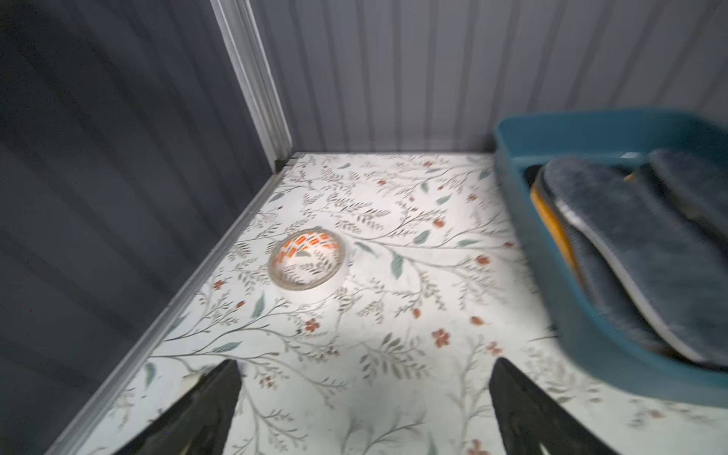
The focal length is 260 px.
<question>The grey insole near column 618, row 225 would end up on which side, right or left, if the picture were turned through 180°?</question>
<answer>left</answer>
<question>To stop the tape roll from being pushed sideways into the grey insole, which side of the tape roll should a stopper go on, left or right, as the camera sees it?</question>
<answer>right</answer>
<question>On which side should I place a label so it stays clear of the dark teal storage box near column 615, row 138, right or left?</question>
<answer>left</answer>
